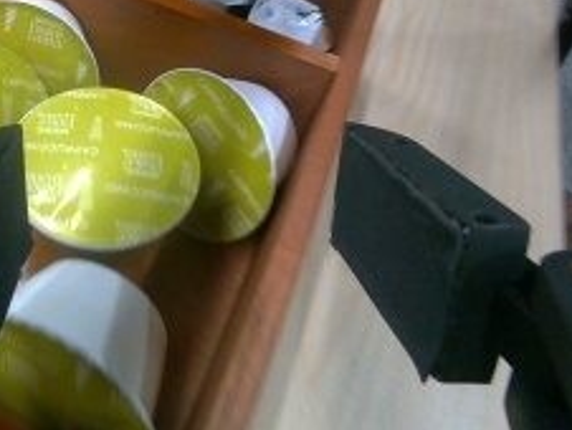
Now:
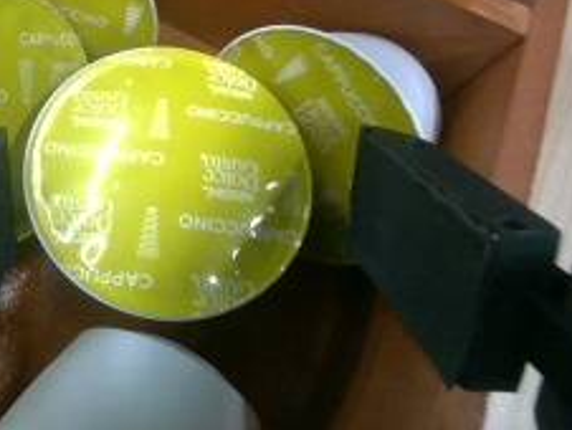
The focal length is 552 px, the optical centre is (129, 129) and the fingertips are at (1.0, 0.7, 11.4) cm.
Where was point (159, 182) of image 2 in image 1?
[94, 165]
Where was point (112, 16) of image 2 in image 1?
[67, 71]
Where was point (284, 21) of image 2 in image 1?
[181, 66]
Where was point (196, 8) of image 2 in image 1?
[124, 67]
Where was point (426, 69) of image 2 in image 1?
[285, 104]
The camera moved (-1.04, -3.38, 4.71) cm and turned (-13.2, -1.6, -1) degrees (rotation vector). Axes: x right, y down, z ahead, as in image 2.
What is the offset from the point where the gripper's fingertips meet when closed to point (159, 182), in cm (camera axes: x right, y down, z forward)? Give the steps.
In image 1: (94, 165)
Lens distortion: small
Without the rotation = (94, 165) rotated by (13.2, 1.6, 1) degrees = (110, 36)
Shift in y = 36 − 182 = -146 px
Pixels from centre = 36 − 129 = -93 px
Depth = (focal length × move down − pixels from centre × move ahead) / shift = (552 × (-3.38) − (-93) × 4.71) / (-146) = (-1865.76 − (-438.03)) / (-146) = -1427.73 / (-146) = 9.8 cm
Right of the camera = (x − centre x) × depth / focal length = (159 − 129) × 9.8 / 552 = 0.5 cm
Down from the camera = (y − centre y) × depth / focal length = (182 − 129) × 9.8 / 552 = 0.9 cm
From the fingertips = (right, down, depth) − fingertips = (0.5, 0.9, 9.8) − (1.0, 0.7, 11.4) = (-0.5, 0.2, -1.6) cm
Between the fingers? yes
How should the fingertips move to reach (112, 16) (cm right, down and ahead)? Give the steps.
In image 1: (67, 71)
Lens distortion: small
Without the rotation = (67, 71) rotated by (13.2, 1.6, 1) degrees = (82, -64)
Shift in y = -64 − 16 = -80 px
Pixels from centre = -64 − 129 = -193 px
Depth = (focal length × move down − pixels from centre × move ahead) / shift = (552 × (-3.38) − (-193) × 4.71) / (-80) = (-1865.76 − (-909.03)) / (-80) = -956.73 / (-80) = 12.0 cm
Right of the camera = (x − centre x) × depth / focal length = (112 − 129) × 12.0 / 552 = -0.4 cm
Down from the camera = (y − centre y) × depth / focal length = (16 − 129) × 12.0 / 552 = -2.5 cm
From the fingertips = (right, down, depth) − fingertips = (-0.4, -2.5, 12.0) − (1.0, 0.7, 11.4) = (-1.4, -3.2, 0.6) cm
Between the fingers? no
